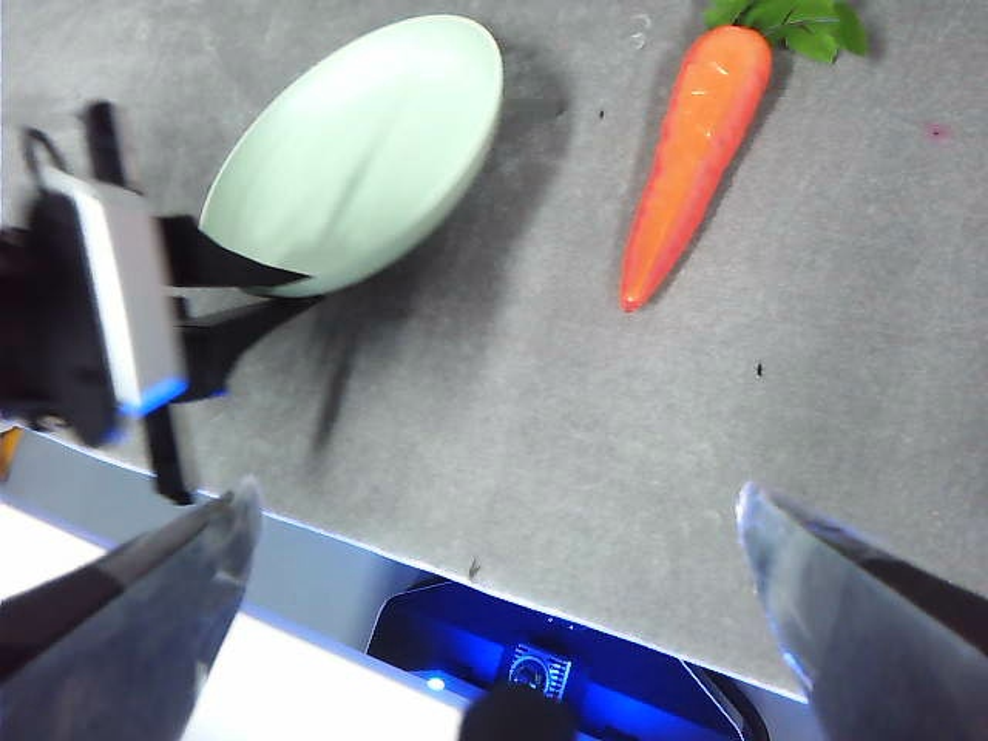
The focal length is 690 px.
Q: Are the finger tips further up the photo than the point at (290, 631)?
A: yes
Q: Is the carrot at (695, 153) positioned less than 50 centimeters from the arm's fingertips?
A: yes
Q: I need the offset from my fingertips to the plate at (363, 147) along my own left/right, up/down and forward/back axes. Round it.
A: left 8 centimeters, then up 5 centimeters, then forward 31 centimeters
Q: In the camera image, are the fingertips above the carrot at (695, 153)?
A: no
